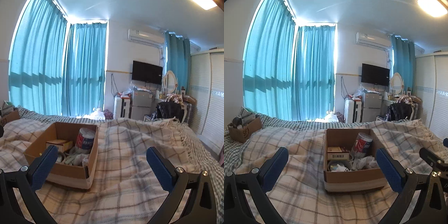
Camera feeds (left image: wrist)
| point-to-point distance the box seen at x=61, y=155–the spot at x=34, y=170 | 317 millimeters |
| Distance (the spot at x=14, y=100, the spot at x=98, y=94) | 1805 millimeters |
| closer one (the spot at x=46, y=33, the box seen at x=61, y=155) | The box seen at x=61, y=155 |
| the spot at x=14, y=100 camera range | 780 millimeters |
| the spot at x=86, y=54 range from camera | 2129 millimeters |
